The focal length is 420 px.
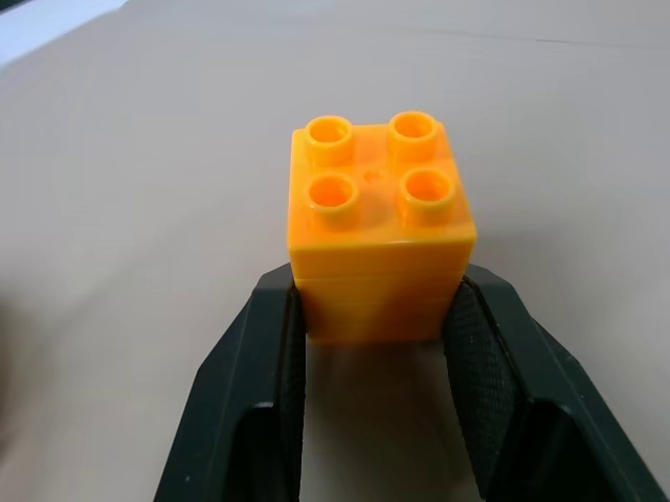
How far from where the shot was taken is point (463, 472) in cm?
7.5

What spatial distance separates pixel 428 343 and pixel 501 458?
0.030m

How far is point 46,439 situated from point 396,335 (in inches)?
3.33

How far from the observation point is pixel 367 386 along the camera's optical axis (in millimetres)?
87

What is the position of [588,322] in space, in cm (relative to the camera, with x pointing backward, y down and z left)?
(-9.1, 1.6, -5.7)

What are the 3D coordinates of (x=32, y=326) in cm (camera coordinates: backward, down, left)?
(-11.6, 2.2, 8.6)

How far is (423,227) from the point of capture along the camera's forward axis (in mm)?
71

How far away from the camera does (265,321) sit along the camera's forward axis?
71 mm

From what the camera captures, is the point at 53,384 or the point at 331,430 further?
the point at 53,384

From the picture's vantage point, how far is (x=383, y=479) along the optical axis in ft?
0.253

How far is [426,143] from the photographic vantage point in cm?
7.7

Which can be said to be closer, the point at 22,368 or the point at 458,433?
the point at 458,433

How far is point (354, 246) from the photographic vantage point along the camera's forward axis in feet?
0.230

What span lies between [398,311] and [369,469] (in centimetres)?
3.1

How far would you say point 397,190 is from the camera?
0.077 m

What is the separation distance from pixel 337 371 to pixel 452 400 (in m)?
0.024

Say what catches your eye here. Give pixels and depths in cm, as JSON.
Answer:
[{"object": "orange-yellow cube", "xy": [377, 240], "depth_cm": 7.0}]
